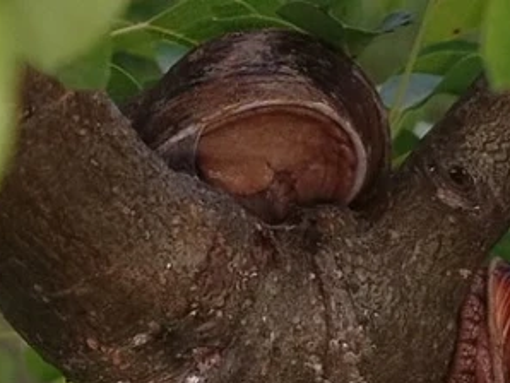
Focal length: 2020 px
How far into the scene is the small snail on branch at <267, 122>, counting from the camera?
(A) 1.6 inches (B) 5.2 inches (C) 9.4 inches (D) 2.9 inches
C
